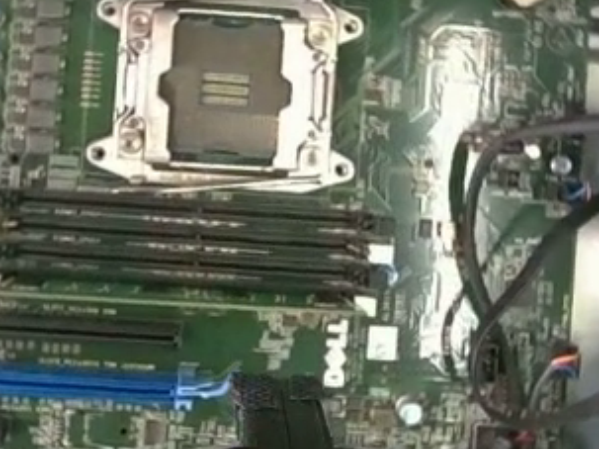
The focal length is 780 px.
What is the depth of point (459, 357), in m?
0.305
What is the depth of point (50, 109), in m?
0.296
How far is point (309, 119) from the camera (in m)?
0.302
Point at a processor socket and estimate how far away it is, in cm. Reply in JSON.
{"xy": [224, 74], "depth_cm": 30.2}
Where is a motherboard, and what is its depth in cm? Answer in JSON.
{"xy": [149, 103], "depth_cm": 29.7}
